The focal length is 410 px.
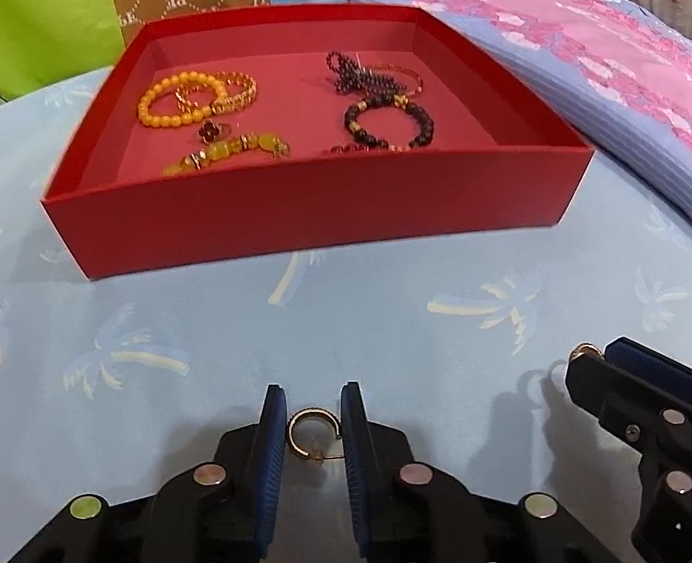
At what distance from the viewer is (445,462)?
0.13 meters

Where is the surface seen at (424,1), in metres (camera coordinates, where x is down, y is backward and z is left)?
(-0.290, -0.353, -0.088)

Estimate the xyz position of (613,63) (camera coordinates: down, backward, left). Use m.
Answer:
(-0.224, -0.316, -0.282)

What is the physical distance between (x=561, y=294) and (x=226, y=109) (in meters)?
0.23

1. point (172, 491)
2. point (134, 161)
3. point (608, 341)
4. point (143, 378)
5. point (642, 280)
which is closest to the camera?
point (172, 491)

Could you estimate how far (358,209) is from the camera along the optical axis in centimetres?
16.4

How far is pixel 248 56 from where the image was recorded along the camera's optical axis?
312 mm

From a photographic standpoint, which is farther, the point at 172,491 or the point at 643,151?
the point at 643,151

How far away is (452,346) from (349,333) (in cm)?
4.0

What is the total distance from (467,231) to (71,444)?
0.19 m

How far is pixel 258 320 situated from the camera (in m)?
0.15

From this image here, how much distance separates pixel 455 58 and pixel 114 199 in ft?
0.85

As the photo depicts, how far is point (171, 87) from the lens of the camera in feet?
0.90

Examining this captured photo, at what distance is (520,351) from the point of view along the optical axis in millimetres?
154

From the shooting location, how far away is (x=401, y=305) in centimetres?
16.4

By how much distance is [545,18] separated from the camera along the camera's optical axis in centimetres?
37.4

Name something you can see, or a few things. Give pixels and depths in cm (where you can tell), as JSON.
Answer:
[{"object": "gold hoop earring", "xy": [309, 434]}, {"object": "blue sheet", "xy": [177, 337], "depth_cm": 14.8}]

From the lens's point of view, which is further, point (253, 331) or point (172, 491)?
point (253, 331)
